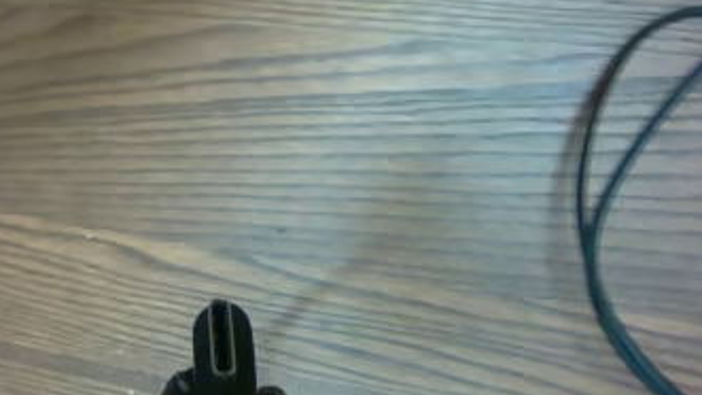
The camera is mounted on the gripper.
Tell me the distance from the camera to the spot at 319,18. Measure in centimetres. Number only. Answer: 35.3
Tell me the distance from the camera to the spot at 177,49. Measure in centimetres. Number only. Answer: 35.8
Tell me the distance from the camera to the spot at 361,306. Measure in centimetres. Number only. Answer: 35.5
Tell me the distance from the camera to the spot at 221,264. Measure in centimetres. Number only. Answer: 35.9
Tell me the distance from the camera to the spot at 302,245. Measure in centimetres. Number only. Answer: 35.6
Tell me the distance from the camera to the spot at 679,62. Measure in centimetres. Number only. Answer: 34.1
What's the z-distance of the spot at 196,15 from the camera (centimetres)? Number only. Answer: 35.7
